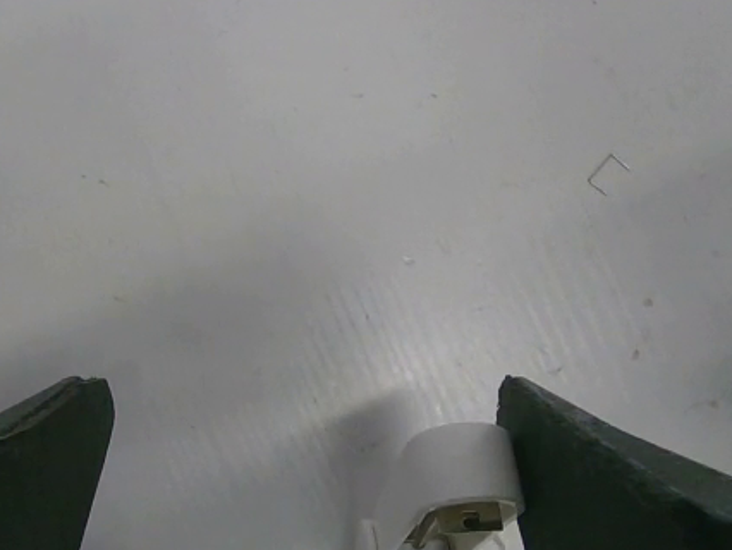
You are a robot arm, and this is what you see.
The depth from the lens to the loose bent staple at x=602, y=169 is 0.222 metres.
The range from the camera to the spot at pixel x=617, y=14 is 0.234 metres.
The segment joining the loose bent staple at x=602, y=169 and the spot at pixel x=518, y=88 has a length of 0.037 metres.
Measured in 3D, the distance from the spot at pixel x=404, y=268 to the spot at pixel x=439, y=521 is 0.082 metres.
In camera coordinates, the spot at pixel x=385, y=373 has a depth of 0.198 metres.
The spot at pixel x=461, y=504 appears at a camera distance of 0.132 metres.
